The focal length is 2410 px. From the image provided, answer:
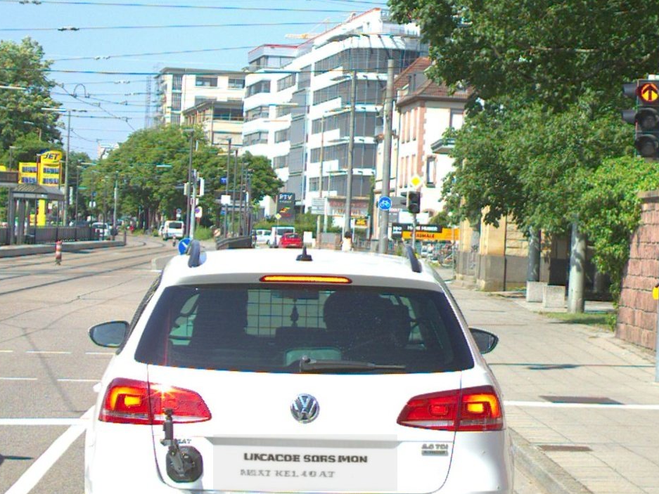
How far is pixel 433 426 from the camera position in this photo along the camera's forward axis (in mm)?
9008

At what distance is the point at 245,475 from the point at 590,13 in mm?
28800

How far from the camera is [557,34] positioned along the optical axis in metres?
36.0

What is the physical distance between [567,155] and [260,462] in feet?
139

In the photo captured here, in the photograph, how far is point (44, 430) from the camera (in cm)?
1700

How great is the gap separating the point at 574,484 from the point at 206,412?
495cm

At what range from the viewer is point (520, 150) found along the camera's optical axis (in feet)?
203

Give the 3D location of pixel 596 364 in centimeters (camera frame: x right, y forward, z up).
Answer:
(312, 2808, -136)

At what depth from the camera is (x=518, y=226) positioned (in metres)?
69.6

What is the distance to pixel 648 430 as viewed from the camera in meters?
17.7

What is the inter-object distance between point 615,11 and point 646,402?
1503 cm

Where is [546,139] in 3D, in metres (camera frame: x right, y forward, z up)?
(4.56, 50.89, 2.26)

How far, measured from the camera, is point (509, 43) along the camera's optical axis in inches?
1513

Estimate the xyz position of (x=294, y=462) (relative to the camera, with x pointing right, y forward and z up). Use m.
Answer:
(-0.13, 8.97, -0.80)

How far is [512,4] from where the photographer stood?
3787 centimetres

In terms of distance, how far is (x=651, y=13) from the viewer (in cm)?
3774

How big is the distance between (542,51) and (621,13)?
155 inches
